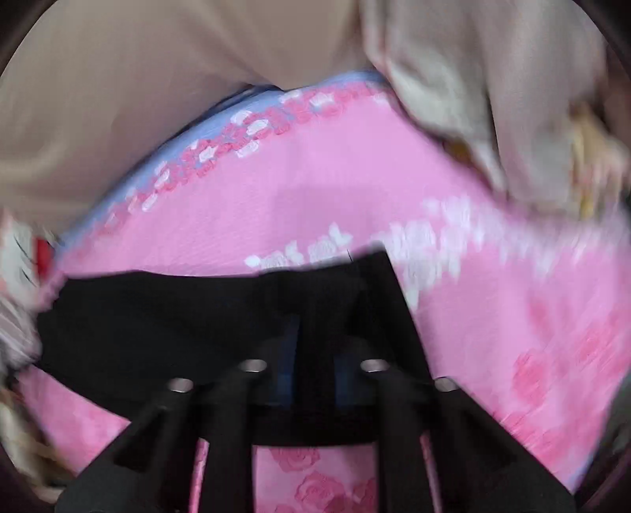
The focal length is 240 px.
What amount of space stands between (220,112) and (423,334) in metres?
0.470

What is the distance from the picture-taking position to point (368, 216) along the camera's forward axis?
0.177m

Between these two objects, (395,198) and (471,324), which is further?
(395,198)

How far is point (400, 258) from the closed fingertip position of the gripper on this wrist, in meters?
0.069

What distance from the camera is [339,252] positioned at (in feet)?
0.561

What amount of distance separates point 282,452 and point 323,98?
383mm

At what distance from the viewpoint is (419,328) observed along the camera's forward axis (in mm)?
123

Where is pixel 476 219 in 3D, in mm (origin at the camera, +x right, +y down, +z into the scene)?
(116, -28, 145)

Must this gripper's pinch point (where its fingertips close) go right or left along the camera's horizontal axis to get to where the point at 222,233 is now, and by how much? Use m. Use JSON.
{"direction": "left", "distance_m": 0.088}

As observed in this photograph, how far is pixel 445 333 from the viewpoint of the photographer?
0.116 m

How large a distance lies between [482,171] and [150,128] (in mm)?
514

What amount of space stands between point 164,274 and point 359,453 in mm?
233

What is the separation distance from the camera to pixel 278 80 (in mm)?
313

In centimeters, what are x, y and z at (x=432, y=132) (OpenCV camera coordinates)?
(12.2, -13.0, 20.8)

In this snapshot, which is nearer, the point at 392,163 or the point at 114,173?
the point at 392,163

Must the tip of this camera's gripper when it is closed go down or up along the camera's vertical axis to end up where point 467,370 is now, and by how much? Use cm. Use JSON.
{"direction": "down", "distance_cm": 2.2}

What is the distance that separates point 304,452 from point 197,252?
193mm

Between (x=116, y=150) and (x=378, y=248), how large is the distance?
0.514m

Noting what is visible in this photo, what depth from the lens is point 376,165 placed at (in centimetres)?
20.1

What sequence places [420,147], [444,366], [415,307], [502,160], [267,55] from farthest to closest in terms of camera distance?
[267,55] > [420,147] > [502,160] > [415,307] > [444,366]

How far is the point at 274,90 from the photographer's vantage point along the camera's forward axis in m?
0.351

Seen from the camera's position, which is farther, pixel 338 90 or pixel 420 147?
pixel 338 90

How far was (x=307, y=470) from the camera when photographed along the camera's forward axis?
0.100 meters

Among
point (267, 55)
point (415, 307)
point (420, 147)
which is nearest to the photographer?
point (415, 307)

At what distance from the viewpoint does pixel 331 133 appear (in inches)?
9.64

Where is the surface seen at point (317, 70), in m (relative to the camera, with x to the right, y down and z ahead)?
(0.007, -0.290, 0.298)

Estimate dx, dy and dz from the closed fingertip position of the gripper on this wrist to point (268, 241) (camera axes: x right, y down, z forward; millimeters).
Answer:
(-37, -51, 68)
